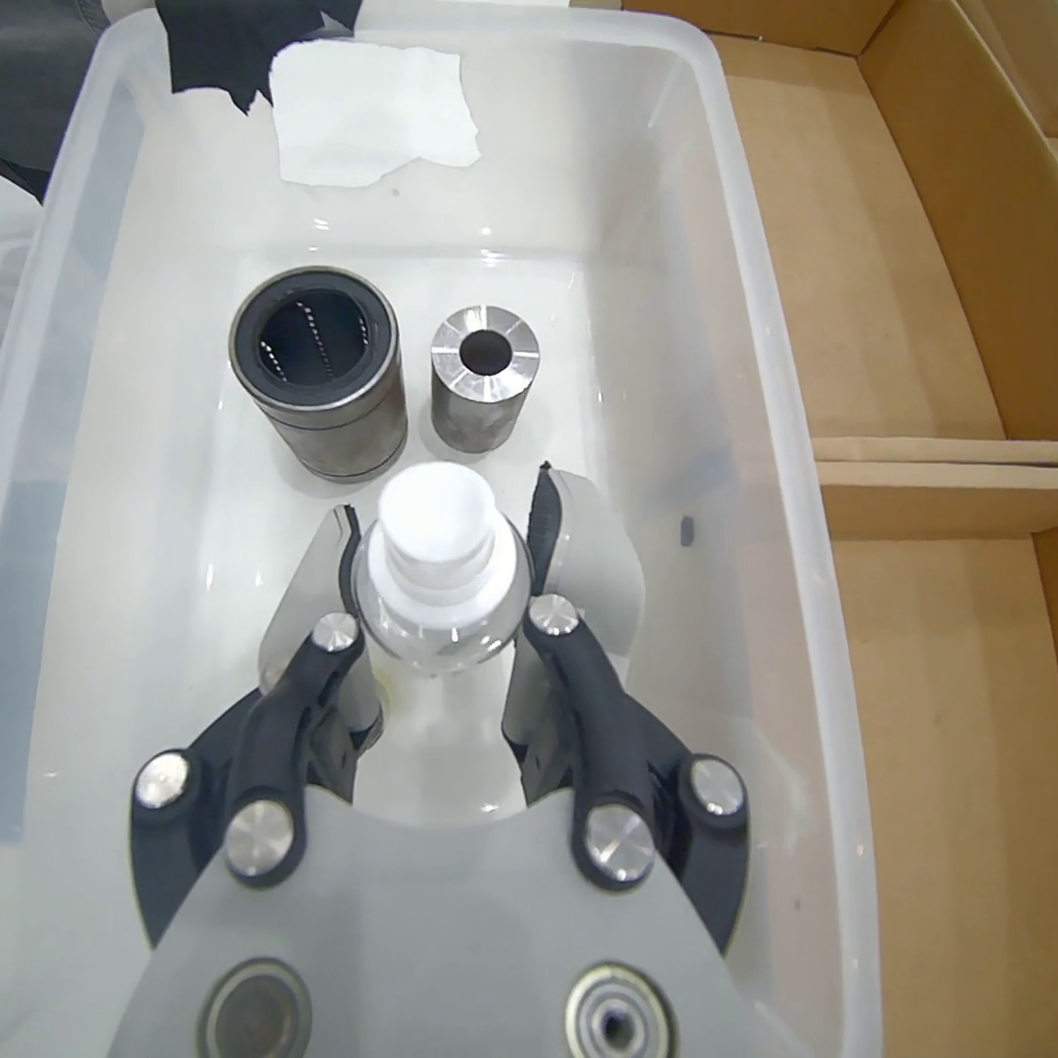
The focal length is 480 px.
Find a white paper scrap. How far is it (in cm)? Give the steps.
Position in the image: (378, 109)
Opposite edges: (273, 121), (464, 98)
Apparent size = sqrt((464 - 273)^2 + (121 - 98)^2) = 192 px
Real size: about 7.1 cm
Distance = focal length * real size / apparent size = 480 * 7.1 / 192 = 17.8 cm
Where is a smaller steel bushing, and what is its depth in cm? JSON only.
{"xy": [486, 374], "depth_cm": 17.9}
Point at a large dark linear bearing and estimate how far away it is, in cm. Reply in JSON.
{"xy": [321, 387], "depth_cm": 14.1}
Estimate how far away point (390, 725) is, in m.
0.185
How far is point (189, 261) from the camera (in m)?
0.200
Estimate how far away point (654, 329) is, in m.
0.176
